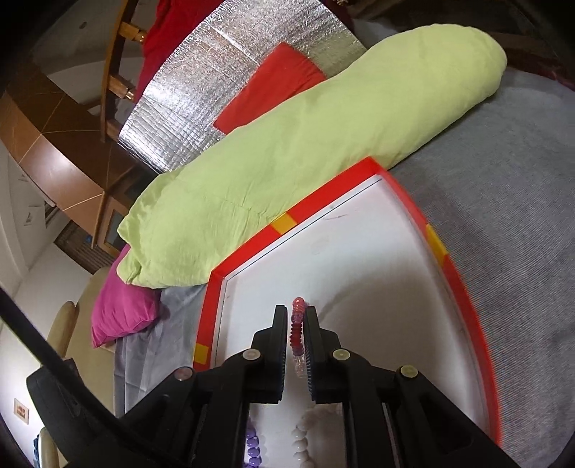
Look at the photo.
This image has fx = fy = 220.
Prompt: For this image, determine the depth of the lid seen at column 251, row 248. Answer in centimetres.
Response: 28.1

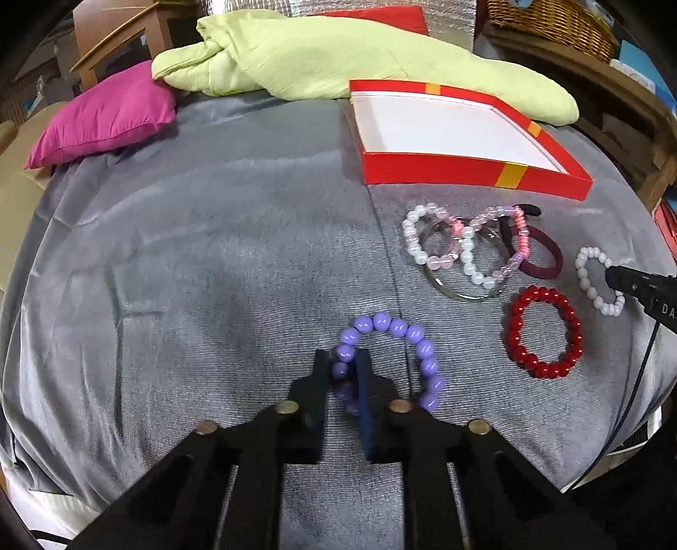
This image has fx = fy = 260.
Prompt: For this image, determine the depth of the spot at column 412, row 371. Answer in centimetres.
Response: 12.2

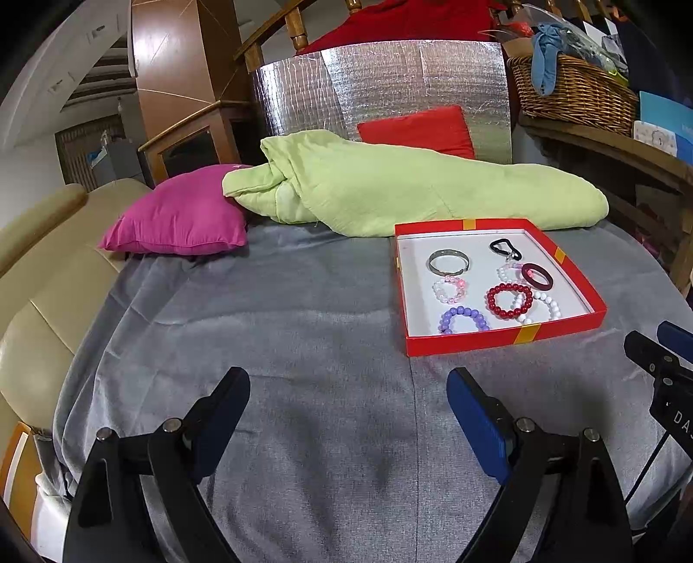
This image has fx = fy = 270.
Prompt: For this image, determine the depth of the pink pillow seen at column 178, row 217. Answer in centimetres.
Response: 49.9

